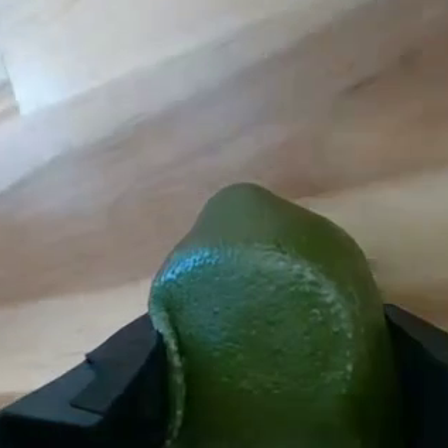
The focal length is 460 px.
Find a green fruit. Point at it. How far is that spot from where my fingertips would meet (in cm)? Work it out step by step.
Where the fingertips would meet: pixel (287, 325), depth: about 11.0 cm
Green fruit: pixel (267, 304), depth: about 8.1 cm
Ahead = object depth - fingertip depth = 8.1 - 11.0 = -2.9 cm
Right of the fingertips: about -0.6 cm
Down from the fingertips: about -0.9 cm
Total distance = sqrt(ahead^2 + right^2 + down^2) = sqrt((-2.9)^2 + (-0.6)^2 + (-0.9)^2) = 3.1 cm
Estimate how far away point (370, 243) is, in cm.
11.4
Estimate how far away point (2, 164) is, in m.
0.15
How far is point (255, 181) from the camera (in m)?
0.12
